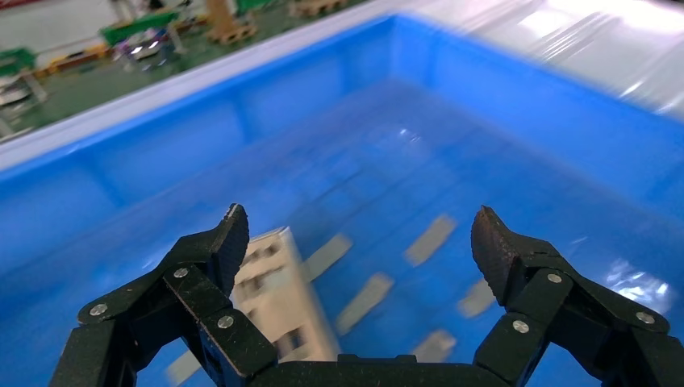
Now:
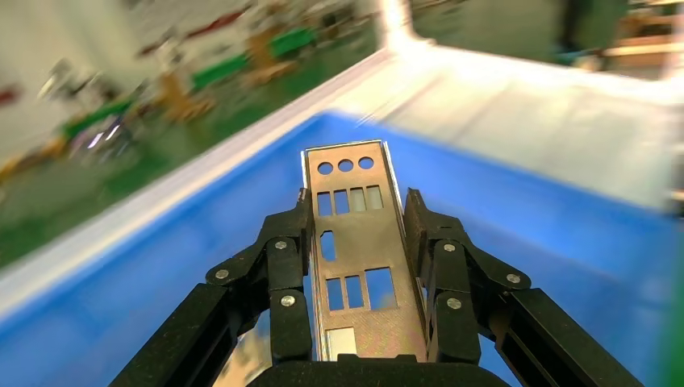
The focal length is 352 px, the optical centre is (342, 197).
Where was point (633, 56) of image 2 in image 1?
out of view
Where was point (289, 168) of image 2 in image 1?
[344, 68]
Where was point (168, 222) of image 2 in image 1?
[206, 94]
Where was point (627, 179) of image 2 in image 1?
out of view
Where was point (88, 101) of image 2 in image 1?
[134, 7]
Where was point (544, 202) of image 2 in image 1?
[656, 140]
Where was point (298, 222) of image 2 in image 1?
on the gripper
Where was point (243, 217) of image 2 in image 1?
[287, 110]
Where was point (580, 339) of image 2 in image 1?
on the gripper
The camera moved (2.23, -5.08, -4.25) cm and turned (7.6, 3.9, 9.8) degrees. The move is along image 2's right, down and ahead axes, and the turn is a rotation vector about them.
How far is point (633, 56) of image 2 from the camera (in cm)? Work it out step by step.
In image 1: out of view, so can't triangulate
Depth by eye ≈ 146.6 cm
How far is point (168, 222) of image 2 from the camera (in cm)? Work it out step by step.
In image 1: (206, 94)
Lens distortion: small
Without the rotation = (206, 94) rotated by (-7.6, -3.9, -9.8) degrees = (170, 167)
Parallax in y = 167 − 222 = -55 px
Pixels from centre = 167 − 197 = -30 px
Depth = (focal length × move down − pixels from centre × move ahead) ÷ parallax = (352 × (-5.08) − (-30) × (-4.25)) ÷ (-55) = (-1788.16 − 127.5) ÷ (-55) = -1915.66 ÷ (-55) = 34.8 cm
